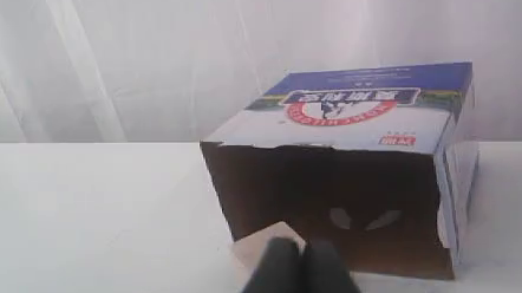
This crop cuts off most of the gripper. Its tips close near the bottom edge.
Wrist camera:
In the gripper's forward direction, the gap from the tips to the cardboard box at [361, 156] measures 37 centimetres.
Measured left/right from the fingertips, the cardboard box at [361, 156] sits 6 centimetres right.
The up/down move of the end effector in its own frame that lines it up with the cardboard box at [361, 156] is 13 centimetres down.
